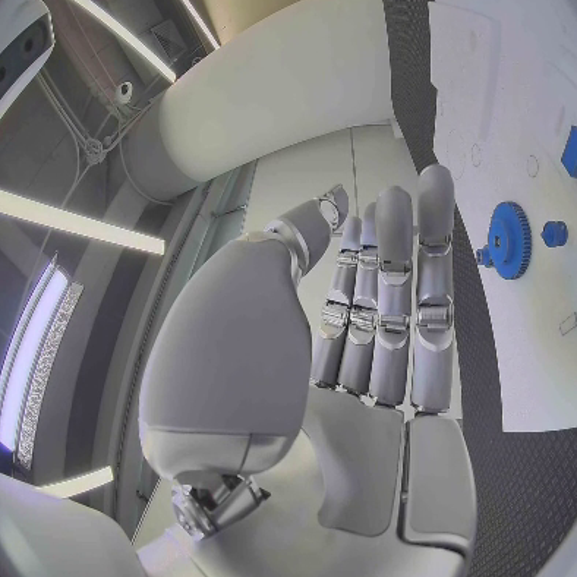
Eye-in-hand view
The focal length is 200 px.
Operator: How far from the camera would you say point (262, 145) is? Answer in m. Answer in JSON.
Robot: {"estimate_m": 1.22}
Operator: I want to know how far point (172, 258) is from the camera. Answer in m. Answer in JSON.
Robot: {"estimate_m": 1.59}
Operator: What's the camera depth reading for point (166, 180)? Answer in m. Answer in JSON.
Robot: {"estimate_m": 1.43}
